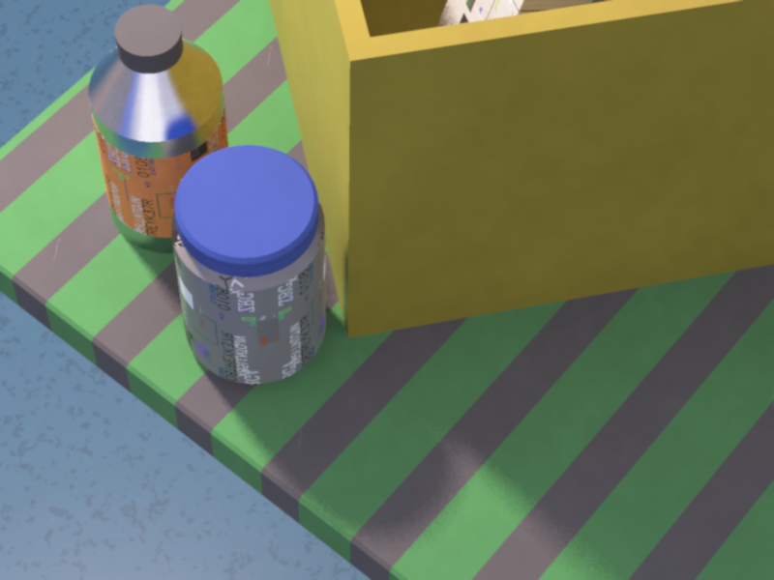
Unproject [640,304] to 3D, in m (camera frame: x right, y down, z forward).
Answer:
(0.128, 0.007, 0.941)

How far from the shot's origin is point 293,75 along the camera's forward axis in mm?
972

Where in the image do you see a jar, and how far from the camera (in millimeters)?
(251, 263), 817 millimeters

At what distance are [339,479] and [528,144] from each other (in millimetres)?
189

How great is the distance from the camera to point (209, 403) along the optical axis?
90.6 cm

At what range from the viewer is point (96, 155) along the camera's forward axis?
981 millimetres

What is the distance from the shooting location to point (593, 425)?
0.904 metres

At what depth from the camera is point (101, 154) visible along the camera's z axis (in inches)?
35.70

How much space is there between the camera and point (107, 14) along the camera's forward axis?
198.0 cm

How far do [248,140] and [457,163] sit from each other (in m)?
0.202

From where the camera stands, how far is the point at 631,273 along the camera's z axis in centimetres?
93.1

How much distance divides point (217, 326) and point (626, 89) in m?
0.218

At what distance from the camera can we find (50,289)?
3.075 ft

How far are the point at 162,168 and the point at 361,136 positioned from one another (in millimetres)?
140

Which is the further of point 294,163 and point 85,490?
point 85,490

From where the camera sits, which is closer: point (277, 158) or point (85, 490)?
point (277, 158)

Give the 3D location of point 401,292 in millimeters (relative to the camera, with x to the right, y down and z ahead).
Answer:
(7, 1, 900)
